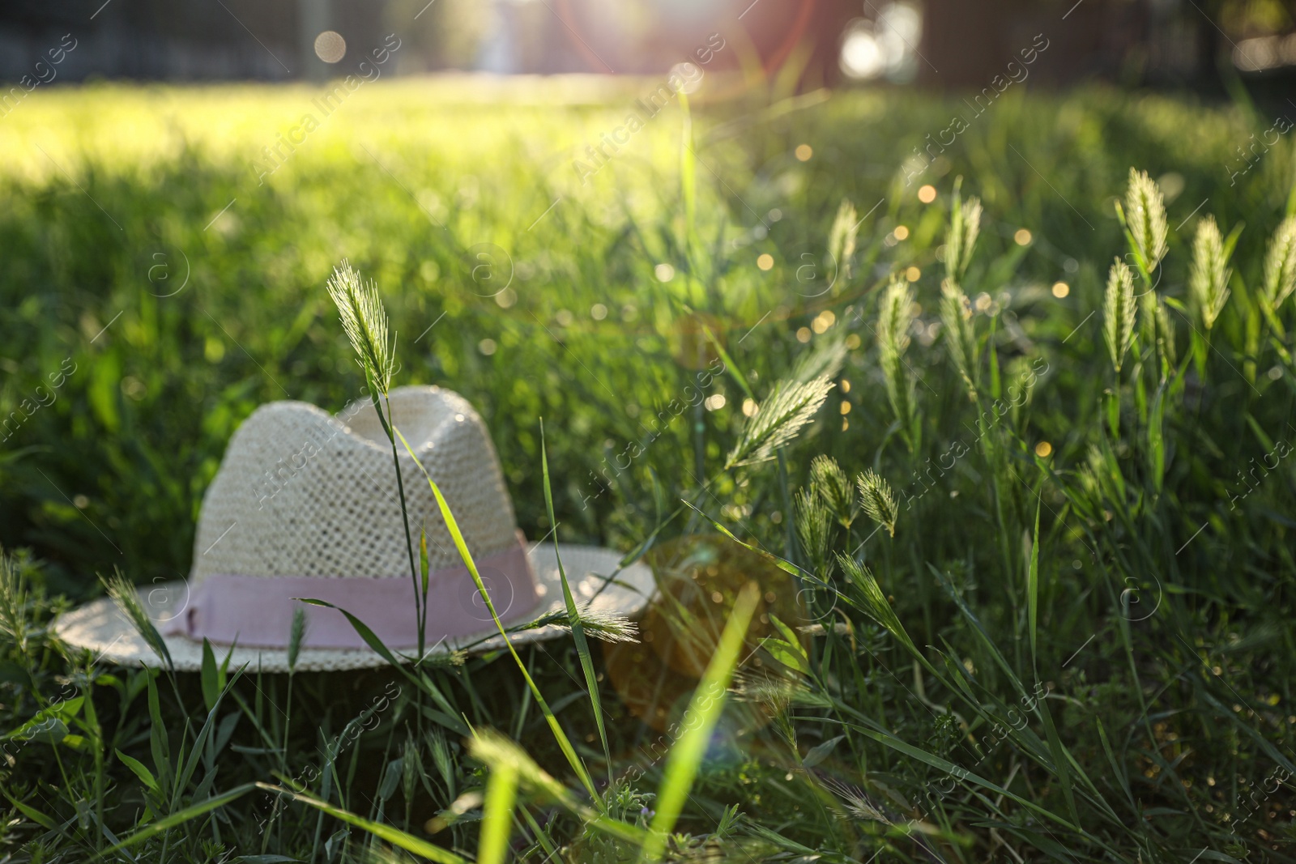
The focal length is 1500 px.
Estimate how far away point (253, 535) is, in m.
0.748
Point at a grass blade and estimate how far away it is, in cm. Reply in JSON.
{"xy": [500, 627], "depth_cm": 55.6}
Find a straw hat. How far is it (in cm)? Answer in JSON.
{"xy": [355, 548], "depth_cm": 73.6}
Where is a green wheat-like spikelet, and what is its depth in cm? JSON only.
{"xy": [896, 346], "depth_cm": 62.1}
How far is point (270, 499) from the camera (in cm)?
74.4
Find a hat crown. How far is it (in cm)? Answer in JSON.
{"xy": [351, 490], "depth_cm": 73.7}
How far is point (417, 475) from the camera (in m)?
0.744
